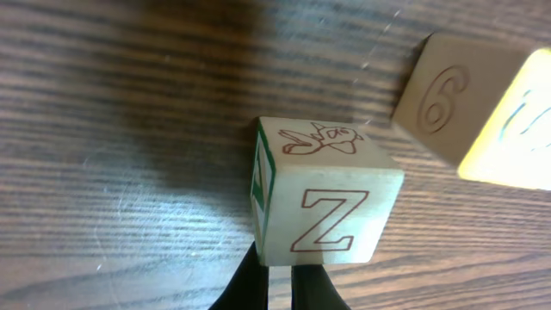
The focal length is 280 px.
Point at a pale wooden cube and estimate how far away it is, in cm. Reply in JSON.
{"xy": [473, 112], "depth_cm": 6.3}
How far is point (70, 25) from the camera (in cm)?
6.3
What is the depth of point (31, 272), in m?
0.09
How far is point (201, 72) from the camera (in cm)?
7.3
